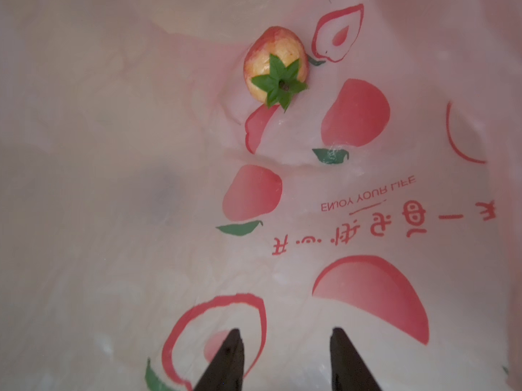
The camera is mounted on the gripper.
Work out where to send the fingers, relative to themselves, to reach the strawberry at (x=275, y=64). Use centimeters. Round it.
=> left: 1 cm / up: 9 cm / forward: 16 cm
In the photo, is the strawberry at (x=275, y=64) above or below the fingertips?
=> above
